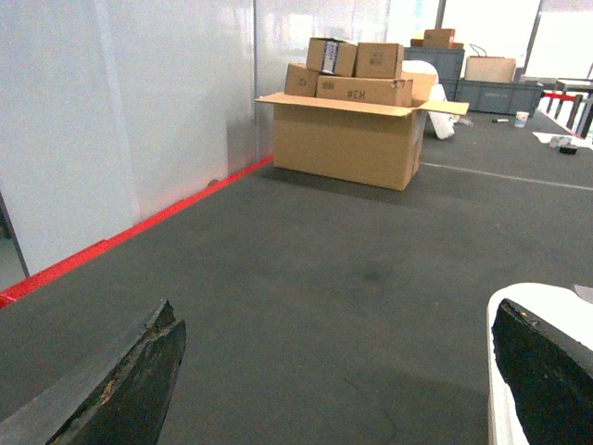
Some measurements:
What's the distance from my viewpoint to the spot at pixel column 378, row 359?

That's 21.0 in.

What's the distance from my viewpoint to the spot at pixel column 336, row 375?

That's 19.9 in.

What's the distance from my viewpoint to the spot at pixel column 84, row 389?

That's 2.6 in.

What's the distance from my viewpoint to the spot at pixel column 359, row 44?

That's 43.8 in.

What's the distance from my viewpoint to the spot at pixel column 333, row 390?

That's 19.0 in.

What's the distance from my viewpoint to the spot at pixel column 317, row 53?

That's 45.9 in.

